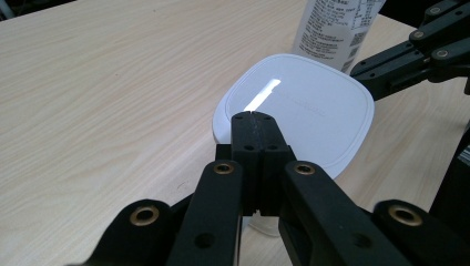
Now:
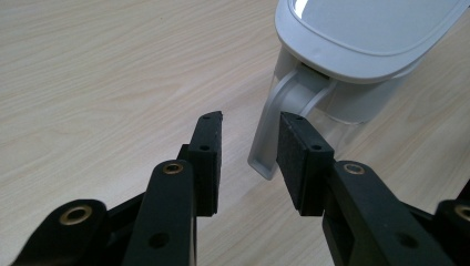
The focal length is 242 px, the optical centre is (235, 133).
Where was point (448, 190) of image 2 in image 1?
hidden
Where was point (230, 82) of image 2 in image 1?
[189, 142]
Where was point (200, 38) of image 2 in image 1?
[157, 93]
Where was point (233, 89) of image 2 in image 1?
[193, 149]
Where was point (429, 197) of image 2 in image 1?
hidden
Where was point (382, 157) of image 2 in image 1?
hidden
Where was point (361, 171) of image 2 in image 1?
on the gripper
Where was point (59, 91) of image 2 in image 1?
[6, 177]
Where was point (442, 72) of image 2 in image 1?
[395, 103]
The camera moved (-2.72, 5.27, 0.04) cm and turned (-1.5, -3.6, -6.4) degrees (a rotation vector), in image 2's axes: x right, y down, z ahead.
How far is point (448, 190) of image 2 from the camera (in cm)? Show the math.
Match in image 1: hidden, so can't triangulate
Depth by eye ≈ 20.1 cm
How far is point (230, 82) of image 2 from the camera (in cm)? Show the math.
Match in image 1: (189, 142)
Lens distortion: small
Without the rotation = (189, 142) rotated by (1.5, 3.6, 6.4) degrees = (204, 131)
Parallax in y = 131 - 82 = 49 px
Pixels from centre = 131 - 133 = -2 px
Depth = (focal length · move down - pixels from centre · move ahead) / parallax = (242 · 5.27 - (-2) · 0.04) / 49 = (1275.34 - (-0.08)) / 49 = 1275.42 / 49 = 26.0 cm
